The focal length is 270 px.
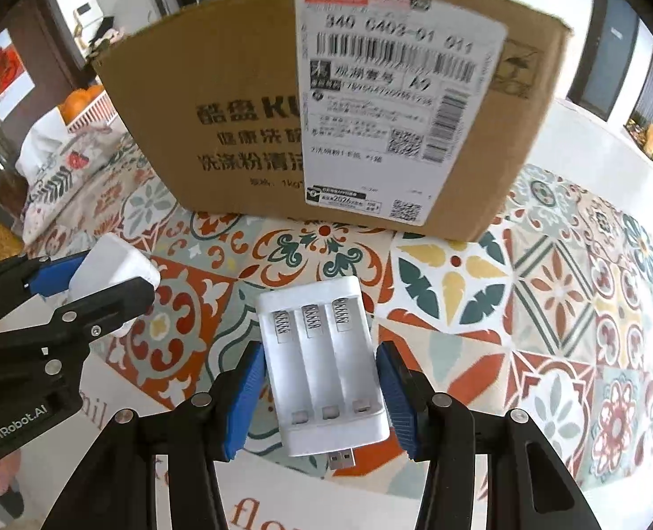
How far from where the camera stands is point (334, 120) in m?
0.112

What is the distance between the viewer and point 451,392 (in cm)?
13.2

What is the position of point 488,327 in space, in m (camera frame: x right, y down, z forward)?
(0.102, 0.038, 0.147)

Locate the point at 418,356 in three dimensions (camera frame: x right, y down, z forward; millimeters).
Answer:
(53, 52, 144)

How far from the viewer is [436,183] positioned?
13.0 cm

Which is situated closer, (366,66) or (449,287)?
(366,66)

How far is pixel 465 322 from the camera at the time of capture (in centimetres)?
15.0

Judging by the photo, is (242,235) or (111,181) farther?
(111,181)

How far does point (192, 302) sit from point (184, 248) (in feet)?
0.162

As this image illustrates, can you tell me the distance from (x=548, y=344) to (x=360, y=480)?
0.486 ft

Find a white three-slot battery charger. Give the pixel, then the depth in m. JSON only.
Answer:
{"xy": [324, 366], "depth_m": 0.110}

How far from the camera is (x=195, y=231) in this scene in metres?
0.204

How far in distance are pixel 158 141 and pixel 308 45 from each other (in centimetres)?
11.5

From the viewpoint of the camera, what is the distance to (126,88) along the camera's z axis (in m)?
0.098

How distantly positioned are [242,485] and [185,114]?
0.695 ft

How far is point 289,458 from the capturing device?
0.405 ft

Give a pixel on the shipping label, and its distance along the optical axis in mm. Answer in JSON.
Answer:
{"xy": [401, 101], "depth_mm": 95}

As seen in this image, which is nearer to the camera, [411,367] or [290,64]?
[290,64]

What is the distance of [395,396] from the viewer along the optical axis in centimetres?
8.8
